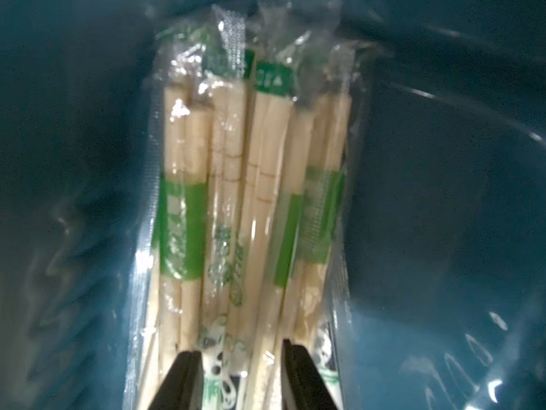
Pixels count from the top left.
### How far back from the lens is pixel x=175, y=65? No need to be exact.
8 cm.

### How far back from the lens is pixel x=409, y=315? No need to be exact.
12 cm.

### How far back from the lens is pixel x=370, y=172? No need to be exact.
10 cm.

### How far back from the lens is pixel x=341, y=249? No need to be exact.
11 cm.

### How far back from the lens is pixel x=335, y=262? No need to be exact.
11 cm.

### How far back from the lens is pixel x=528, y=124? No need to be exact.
10 cm.

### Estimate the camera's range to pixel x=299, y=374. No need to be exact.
9 cm.

